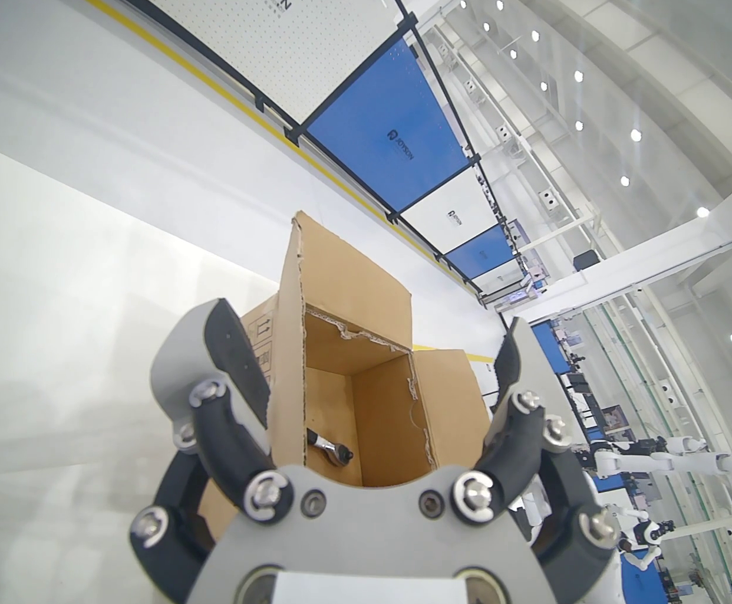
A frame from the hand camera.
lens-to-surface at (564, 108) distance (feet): 23.7
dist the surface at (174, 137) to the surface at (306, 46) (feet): 3.4
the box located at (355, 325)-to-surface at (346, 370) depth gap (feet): 0.5
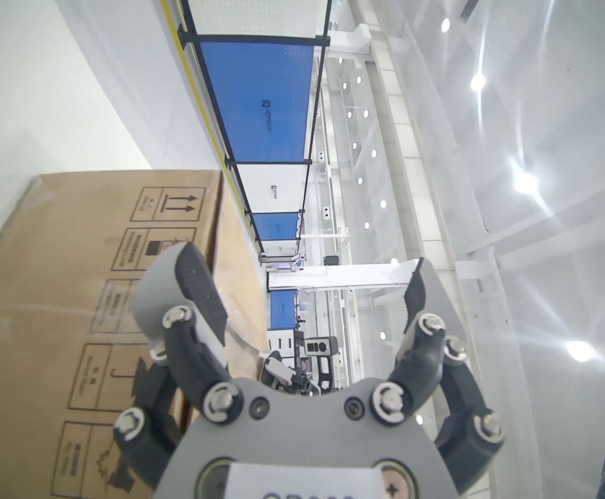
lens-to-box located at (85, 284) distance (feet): 0.4
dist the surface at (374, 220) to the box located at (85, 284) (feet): 31.4
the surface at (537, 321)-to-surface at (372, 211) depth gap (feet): 17.8
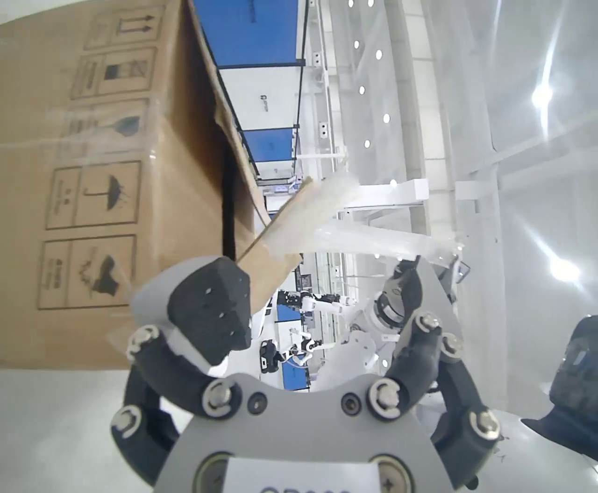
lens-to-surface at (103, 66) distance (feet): 0.4
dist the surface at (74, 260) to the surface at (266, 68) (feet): 10.8
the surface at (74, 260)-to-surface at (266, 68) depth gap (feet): 8.1
